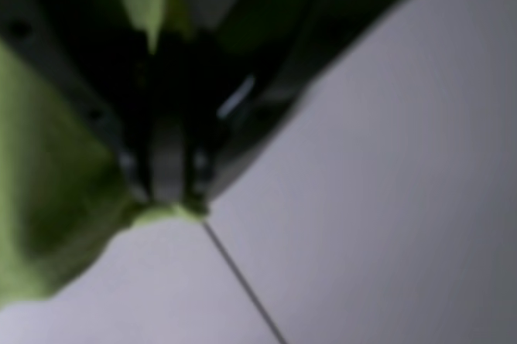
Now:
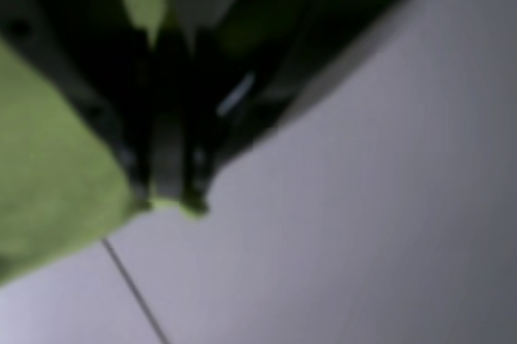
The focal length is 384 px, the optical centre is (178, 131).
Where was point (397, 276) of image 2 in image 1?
out of view
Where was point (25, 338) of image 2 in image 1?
[80, 334]
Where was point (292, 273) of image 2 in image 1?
[427, 231]
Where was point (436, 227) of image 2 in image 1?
out of view
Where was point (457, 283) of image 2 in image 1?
out of view
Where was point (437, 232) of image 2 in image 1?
out of view
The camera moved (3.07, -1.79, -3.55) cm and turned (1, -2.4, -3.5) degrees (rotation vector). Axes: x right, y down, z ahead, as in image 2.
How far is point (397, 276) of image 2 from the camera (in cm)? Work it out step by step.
In image 1: out of view, so can't triangulate
Depth: about 14.3 cm
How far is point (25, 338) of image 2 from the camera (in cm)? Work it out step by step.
In image 1: (80, 334)
Lens distortion: too large to triangulate
Depth: about 16.1 cm
